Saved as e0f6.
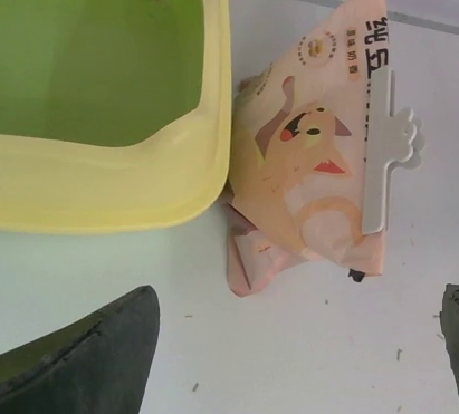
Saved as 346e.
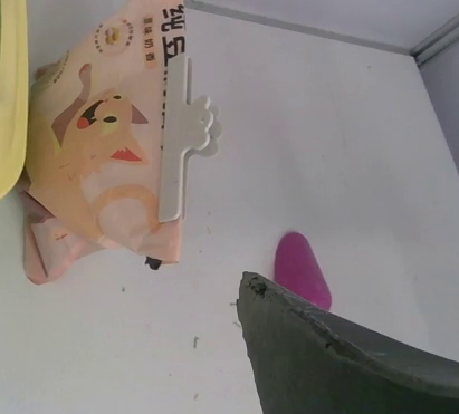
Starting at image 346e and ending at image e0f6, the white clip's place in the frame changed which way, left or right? right
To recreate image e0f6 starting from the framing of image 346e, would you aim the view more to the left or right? left
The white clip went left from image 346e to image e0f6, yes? no
